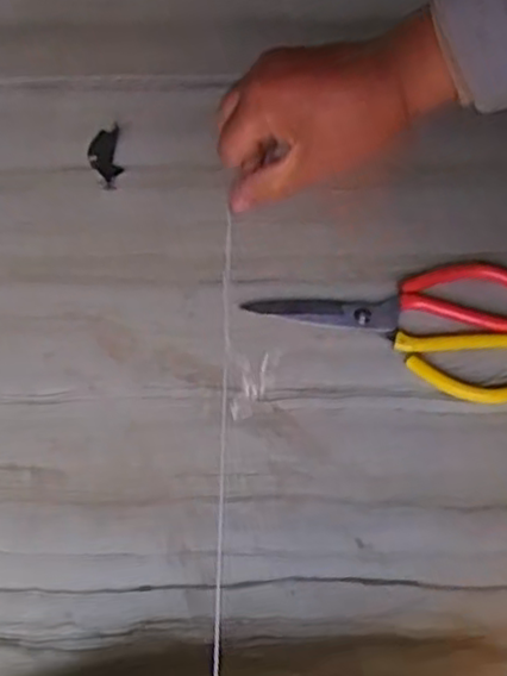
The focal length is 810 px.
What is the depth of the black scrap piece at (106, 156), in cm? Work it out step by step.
Edge pixels: (102, 129), (108, 189)
True size: about 4.7 cm
Size in pixels = sqrt((108 - 102)^2 + (189 - 129)^2) = 60 px
Distance = focal length * true size / size in pixels = 810 * 4.7 / 60 = 63.5 cm
